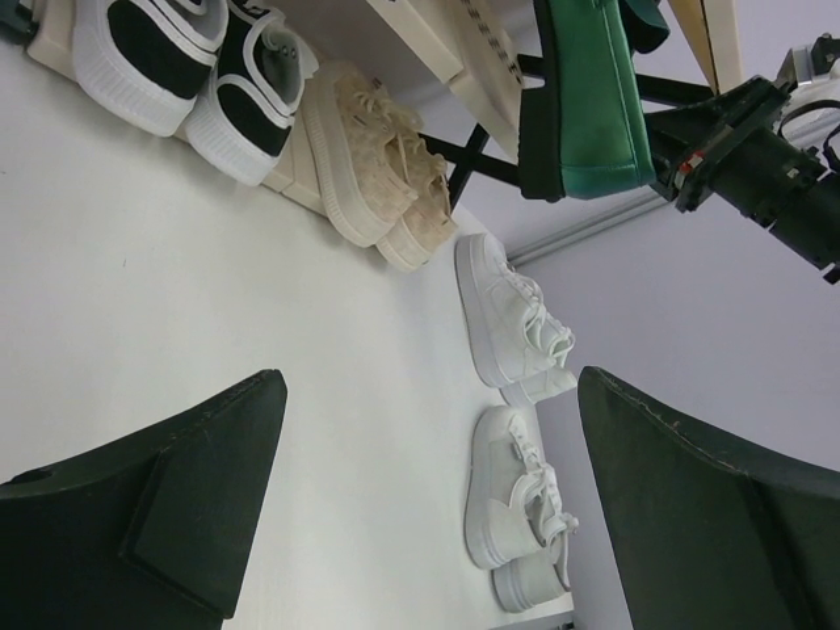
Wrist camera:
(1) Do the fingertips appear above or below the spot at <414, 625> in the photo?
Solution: above
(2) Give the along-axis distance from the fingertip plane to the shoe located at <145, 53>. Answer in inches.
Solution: ~10.5in
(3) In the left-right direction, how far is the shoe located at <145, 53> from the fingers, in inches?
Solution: 7.5in to the left
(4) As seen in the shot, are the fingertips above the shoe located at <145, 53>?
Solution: no
